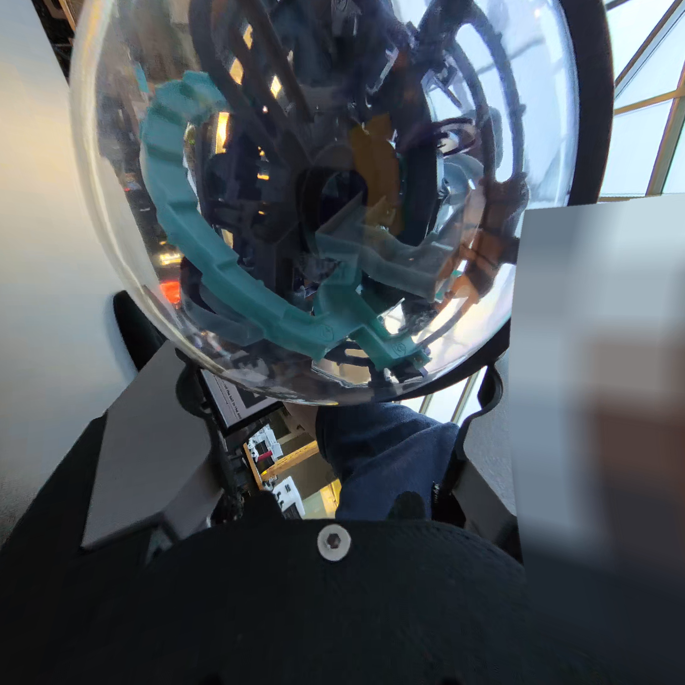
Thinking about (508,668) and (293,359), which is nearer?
(508,668)

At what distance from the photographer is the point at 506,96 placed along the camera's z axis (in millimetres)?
71

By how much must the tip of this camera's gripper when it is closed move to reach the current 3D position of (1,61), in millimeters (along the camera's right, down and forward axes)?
(-225, -171, 37)

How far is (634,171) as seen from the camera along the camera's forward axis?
3.170 metres

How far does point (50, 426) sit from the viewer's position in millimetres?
100

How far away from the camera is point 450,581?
0.150ft

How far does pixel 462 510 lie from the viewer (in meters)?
0.071

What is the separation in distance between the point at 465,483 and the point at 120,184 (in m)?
0.107

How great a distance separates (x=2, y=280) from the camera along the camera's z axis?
10.4 cm

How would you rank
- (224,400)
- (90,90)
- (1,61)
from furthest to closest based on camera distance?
(224,400)
(1,61)
(90,90)

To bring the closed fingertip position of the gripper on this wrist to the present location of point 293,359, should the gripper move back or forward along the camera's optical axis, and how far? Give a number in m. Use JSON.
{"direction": "back", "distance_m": 0.064}

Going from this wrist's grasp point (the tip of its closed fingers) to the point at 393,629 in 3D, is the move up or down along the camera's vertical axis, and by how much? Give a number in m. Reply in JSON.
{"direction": "down", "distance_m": 0.055}

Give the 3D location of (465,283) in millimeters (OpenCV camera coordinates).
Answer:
(36, -17, 84)

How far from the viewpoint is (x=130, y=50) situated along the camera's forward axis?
0.061 m

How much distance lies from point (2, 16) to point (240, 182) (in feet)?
1.212

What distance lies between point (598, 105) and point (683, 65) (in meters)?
4.696

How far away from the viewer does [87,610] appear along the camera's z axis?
4.6 centimetres

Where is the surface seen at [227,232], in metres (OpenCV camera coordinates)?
(-0.029, -0.027, 0.072)

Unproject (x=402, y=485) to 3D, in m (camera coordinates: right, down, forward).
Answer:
(0.060, 0.143, 0.287)

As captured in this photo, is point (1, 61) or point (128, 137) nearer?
point (128, 137)

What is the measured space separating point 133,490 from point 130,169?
73mm

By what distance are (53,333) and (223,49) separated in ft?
0.434

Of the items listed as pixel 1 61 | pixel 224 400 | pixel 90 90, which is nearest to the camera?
pixel 90 90

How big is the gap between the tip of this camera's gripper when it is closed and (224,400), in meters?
0.831

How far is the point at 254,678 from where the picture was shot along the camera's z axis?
3.7 cm

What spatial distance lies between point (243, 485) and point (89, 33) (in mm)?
3103

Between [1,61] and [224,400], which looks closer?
[1,61]
